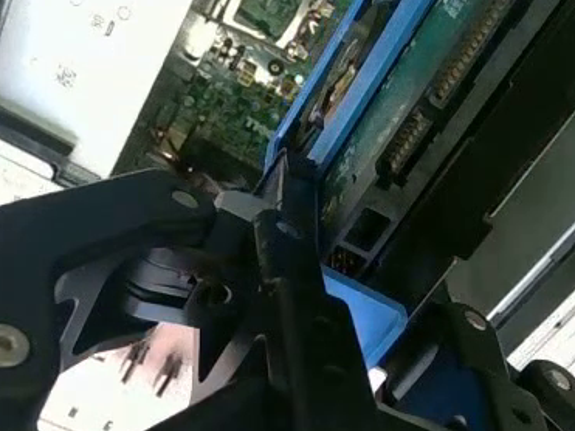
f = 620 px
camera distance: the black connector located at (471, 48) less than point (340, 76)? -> yes
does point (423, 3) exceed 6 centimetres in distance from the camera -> yes
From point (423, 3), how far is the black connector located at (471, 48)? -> Looks like 2.7 centimetres.
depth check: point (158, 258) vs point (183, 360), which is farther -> Farther: point (183, 360)
